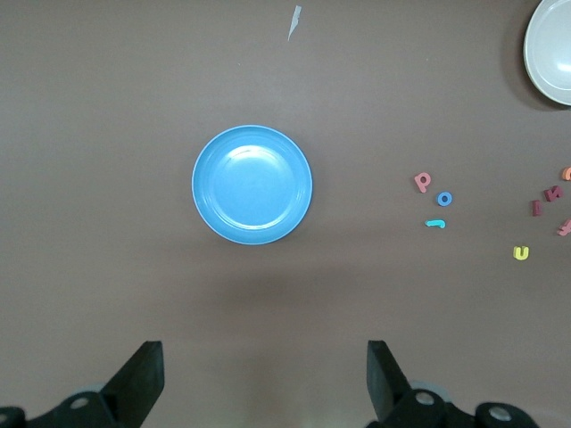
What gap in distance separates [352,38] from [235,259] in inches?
16.40

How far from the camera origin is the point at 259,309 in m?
0.63

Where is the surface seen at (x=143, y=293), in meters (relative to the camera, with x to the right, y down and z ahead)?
(-0.262, 0.137, 0.621)

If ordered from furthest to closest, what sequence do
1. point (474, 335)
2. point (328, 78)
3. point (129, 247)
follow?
point (474, 335), point (129, 247), point (328, 78)

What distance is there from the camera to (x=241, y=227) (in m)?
0.59

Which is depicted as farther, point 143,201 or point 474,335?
point 474,335

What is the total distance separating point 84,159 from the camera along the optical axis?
0.58 m

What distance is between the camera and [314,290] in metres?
0.63

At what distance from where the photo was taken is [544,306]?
0.64 metres

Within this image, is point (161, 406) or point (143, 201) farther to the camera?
point (161, 406)

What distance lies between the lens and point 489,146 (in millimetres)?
589

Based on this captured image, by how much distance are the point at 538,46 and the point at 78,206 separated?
2.642 ft

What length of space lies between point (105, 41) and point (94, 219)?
0.962 ft

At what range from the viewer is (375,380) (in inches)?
5.36

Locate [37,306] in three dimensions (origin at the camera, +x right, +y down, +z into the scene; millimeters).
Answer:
(-454, 160, 621)

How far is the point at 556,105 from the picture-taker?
0.58 meters

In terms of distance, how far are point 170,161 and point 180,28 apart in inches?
8.38

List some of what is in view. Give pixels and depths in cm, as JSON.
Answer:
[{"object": "blue plate", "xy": [253, 184], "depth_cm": 58.8}]
